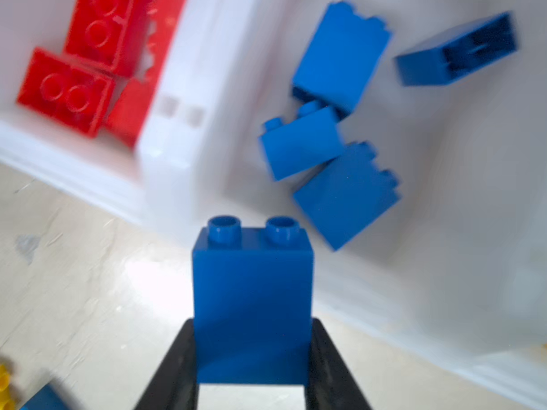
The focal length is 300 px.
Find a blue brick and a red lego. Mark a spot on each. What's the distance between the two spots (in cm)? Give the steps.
Blue brick: at (253, 266), depth ~ 7.7 cm
Red lego: at (67, 91), depth ~ 16.6 cm
Gap across the image ~ 11.9 cm
Depth gap = 16.6 - 7.7 = 8.9 cm
Total distance = sqrt(gap across the image**2 + depth gap**2) = sqrt(11.9**2 + 8.9**2) = 14.9 cm
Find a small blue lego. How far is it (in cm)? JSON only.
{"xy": [468, 46], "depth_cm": 12.7}
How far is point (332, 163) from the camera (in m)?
0.137
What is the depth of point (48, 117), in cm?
16.6
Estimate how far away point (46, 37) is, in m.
0.170
